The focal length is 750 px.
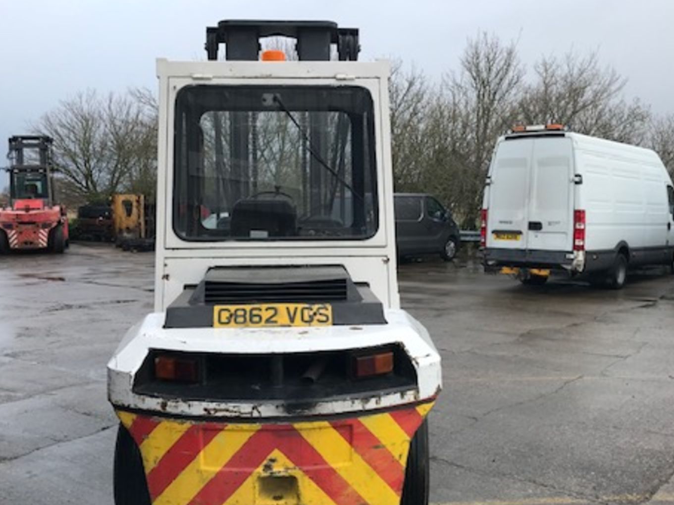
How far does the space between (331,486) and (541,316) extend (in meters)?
9.18

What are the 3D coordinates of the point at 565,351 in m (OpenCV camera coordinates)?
(2.73, 1.18, 8.98)

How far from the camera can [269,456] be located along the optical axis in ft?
10.1

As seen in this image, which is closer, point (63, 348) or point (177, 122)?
point (177, 122)

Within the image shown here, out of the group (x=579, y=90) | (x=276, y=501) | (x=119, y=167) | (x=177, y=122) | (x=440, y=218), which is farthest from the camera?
(x=119, y=167)

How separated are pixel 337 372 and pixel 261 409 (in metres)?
0.52

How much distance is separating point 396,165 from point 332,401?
23.2 m

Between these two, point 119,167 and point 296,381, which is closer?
point 296,381

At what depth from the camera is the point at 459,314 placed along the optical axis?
1189 centimetres

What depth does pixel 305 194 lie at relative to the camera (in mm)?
4332

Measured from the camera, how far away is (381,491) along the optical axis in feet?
10.7

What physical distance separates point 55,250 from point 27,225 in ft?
4.78

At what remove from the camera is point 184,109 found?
166 inches

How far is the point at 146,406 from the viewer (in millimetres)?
3112

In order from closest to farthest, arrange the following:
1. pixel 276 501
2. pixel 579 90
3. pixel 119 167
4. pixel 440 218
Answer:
pixel 276 501, pixel 440 218, pixel 579 90, pixel 119 167

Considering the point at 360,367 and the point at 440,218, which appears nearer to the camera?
the point at 360,367

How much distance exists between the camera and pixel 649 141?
27220mm

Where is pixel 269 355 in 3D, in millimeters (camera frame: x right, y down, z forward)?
(-290, 442, 3228)

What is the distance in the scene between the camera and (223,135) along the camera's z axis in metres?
4.32

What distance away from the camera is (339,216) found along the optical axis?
4325 mm

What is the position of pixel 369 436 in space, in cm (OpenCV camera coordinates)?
(14, 78, 318)

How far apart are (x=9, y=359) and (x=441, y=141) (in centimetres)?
1919

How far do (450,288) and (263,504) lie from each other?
41.7 feet
